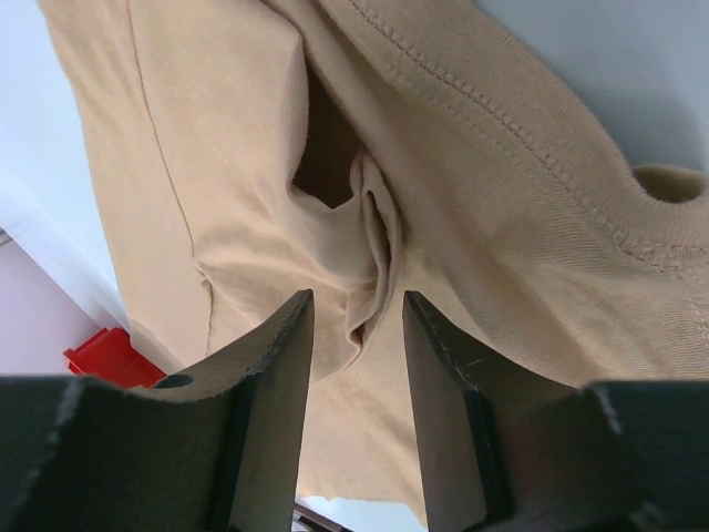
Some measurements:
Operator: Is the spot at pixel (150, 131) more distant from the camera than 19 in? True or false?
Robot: false
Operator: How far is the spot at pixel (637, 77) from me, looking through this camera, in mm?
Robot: 101 mm
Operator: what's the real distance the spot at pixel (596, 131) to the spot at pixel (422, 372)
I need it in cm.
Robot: 7.6 cm
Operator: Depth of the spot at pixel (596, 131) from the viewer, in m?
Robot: 0.106 m
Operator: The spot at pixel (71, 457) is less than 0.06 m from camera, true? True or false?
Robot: true
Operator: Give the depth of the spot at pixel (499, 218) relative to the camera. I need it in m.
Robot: 0.135 m
